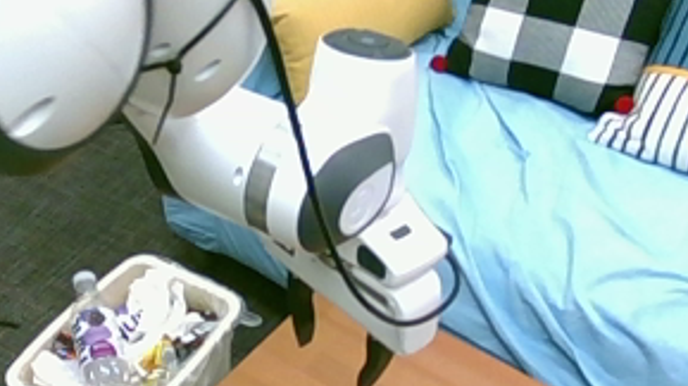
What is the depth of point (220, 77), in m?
0.490
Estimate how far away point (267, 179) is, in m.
0.676
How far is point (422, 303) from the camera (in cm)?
79.5
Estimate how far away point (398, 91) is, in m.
0.708
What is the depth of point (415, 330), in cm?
80.5
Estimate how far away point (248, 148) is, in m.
0.684
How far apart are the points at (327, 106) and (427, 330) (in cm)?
23.1
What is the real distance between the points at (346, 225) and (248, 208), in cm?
7.3
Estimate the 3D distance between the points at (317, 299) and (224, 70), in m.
0.469
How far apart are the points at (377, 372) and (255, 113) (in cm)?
31.1
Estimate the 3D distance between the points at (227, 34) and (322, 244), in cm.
25.1
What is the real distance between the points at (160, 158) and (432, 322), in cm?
27.7
